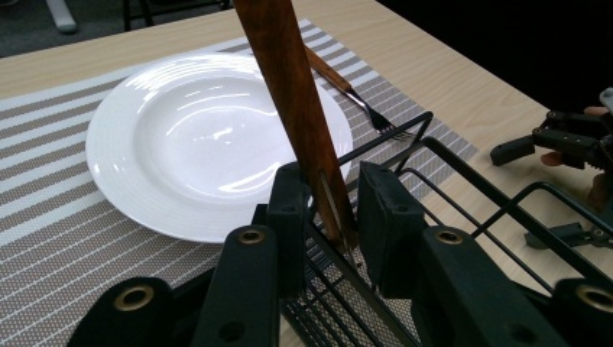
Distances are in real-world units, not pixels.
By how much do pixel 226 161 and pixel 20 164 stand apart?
160mm

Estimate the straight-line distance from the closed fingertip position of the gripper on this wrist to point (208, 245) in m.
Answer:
0.15

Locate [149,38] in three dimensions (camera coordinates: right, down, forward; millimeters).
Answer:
(-187, -163, 375)

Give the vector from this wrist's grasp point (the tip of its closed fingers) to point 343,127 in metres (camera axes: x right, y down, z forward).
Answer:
(0.024, -0.047, 0.168)

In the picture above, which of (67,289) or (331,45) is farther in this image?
(331,45)

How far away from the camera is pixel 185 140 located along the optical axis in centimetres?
27.5

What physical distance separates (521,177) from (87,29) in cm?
171.5

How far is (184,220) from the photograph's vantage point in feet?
0.68

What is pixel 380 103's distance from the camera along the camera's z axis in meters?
0.37

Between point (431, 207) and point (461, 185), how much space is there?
49mm

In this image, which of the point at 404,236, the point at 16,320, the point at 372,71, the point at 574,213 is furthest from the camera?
the point at 372,71

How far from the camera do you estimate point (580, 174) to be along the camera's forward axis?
0.35 metres

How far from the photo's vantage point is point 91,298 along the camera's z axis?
19.9cm

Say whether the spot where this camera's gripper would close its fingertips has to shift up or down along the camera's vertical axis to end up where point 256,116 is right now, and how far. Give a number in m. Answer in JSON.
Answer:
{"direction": "up", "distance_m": 0.062}

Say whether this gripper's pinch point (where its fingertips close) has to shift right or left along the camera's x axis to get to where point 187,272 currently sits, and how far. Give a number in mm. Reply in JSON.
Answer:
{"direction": "left", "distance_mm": 93}

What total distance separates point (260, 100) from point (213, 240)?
0.536ft

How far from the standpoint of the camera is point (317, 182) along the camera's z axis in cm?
9.1

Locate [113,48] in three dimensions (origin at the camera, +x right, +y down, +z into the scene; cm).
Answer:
(-21.8, -14.2, 35.3)

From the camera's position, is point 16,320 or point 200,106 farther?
point 200,106

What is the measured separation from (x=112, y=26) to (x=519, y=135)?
1.66 meters

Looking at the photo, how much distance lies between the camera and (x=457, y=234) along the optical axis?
69mm

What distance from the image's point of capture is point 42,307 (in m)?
0.19

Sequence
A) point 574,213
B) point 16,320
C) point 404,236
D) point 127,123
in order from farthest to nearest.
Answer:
1. point 574,213
2. point 127,123
3. point 16,320
4. point 404,236

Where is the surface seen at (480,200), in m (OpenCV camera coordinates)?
(0.170, 0.026, 0.301)

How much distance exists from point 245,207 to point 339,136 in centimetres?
10.3

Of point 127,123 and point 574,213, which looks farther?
point 574,213

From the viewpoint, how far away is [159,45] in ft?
1.21
